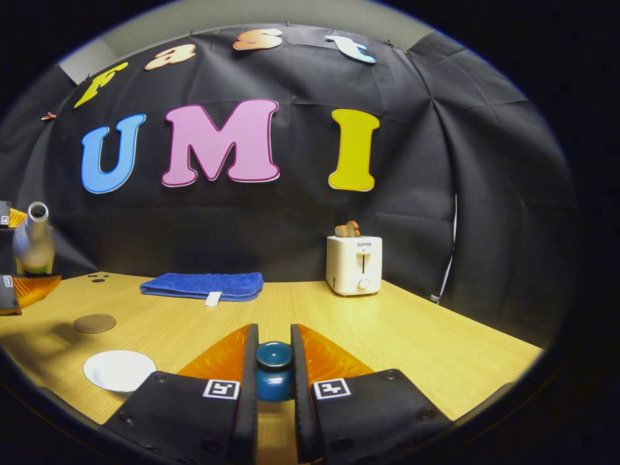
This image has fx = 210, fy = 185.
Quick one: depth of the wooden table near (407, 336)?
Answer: The wooden table near (407, 336) sits about 11.5 in away.
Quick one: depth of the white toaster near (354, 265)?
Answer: The white toaster near (354, 265) sits about 20.5 in away.
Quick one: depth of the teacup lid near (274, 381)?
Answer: The teacup lid near (274, 381) sits about 3.2 in away.
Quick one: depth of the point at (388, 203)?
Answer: The point at (388, 203) sits about 26.9 in away.
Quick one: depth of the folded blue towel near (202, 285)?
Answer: The folded blue towel near (202, 285) sits about 21.4 in away.
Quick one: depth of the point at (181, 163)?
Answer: The point at (181, 163) sits about 21.3 in away.
